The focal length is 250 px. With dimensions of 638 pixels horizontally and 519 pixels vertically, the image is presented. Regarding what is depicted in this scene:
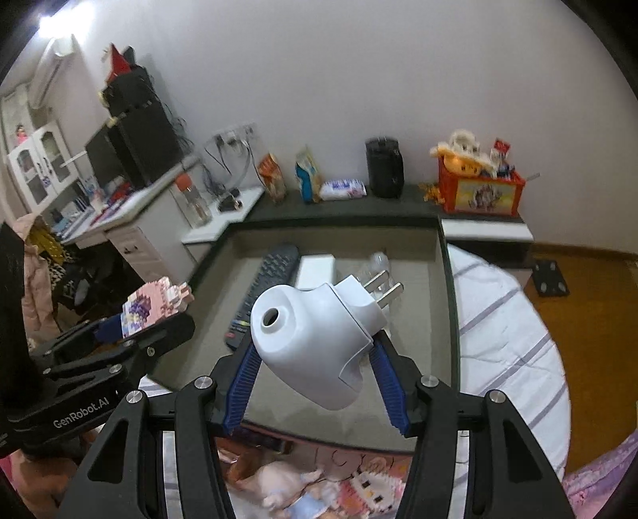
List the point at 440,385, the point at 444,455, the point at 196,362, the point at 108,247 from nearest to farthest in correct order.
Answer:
the point at 444,455 → the point at 440,385 → the point at 196,362 → the point at 108,247

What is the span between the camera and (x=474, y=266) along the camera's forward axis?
0.823ft

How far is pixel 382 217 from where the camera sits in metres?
0.268

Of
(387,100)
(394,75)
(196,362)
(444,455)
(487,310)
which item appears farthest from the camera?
(387,100)

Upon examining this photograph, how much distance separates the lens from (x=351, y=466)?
151 millimetres

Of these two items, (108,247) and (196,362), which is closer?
(196,362)

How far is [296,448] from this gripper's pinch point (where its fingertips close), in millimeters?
119

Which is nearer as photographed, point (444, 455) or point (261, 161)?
point (444, 455)

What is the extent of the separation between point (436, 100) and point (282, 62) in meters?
0.624

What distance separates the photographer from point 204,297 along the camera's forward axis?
288mm

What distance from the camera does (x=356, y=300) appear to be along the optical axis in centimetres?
10.0

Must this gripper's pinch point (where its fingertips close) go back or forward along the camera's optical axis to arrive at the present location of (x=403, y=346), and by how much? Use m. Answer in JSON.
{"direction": "forward", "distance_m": 0.082}

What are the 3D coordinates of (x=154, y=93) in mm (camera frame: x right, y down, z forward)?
(-756, -856, 739)

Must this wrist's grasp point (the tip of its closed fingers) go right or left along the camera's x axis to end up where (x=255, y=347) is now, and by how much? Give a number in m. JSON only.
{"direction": "left", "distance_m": 0.025}

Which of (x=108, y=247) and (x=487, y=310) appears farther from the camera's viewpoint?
(x=108, y=247)

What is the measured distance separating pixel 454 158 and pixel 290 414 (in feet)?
2.723

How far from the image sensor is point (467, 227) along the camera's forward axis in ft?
2.402

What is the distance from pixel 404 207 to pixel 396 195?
0.077m

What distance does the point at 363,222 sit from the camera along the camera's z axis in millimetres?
279

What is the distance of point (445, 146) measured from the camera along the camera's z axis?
0.659 meters

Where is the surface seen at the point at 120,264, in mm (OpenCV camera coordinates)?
(-1367, -69, 1342)

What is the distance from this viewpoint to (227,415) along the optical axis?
0.065m

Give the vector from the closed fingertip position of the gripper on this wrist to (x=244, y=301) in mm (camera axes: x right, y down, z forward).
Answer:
(-81, -5, 146)

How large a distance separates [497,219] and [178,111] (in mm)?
1518

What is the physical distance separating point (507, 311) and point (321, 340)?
22.7cm

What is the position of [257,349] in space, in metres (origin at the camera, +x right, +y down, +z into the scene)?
(-0.023, 0.031, 0.096)

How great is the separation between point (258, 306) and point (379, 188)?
36.56 inches
